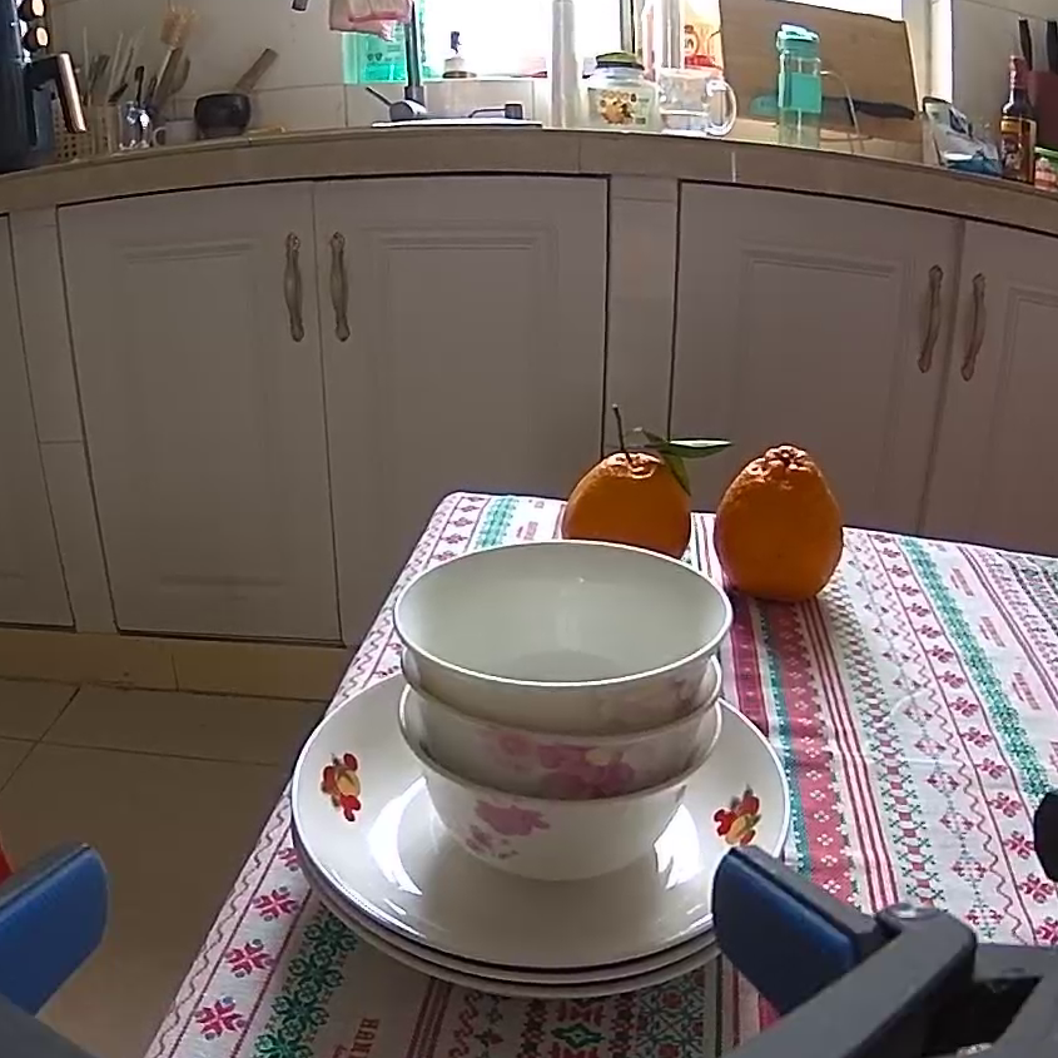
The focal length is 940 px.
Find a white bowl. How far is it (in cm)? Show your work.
Pixel: (529, 635)
Endpoints: (400, 637), (723, 637)
Size in the image = 723 - 400 = 323 px
Actual size: about 10.5 cm
Distance from the camera = focal length * actual size / size in the image = 940 * 10.5 / 323 = 30.6 cm
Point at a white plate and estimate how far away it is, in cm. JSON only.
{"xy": [368, 828], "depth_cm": 34.8}
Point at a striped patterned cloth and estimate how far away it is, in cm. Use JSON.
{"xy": [953, 680], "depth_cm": 46.5}
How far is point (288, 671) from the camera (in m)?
1.45
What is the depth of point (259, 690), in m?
1.47
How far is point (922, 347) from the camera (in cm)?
104.6
